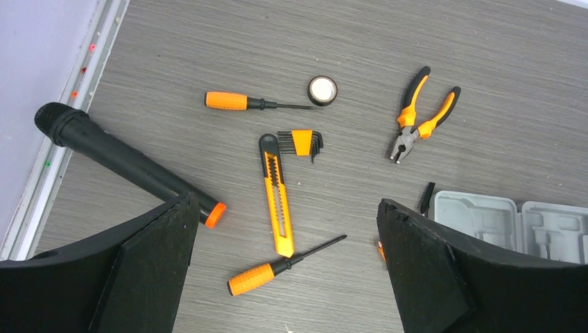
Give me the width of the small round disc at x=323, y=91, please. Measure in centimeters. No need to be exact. 4 cm
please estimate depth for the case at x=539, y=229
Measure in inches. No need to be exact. Roughly 17 in from the viewpoint.
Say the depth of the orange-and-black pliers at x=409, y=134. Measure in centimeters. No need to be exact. The orange-and-black pliers at x=409, y=134 sits about 42 cm away.
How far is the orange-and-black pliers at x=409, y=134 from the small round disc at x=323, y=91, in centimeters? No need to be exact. 13 cm
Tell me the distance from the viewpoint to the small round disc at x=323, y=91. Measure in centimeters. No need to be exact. That's 42 cm.
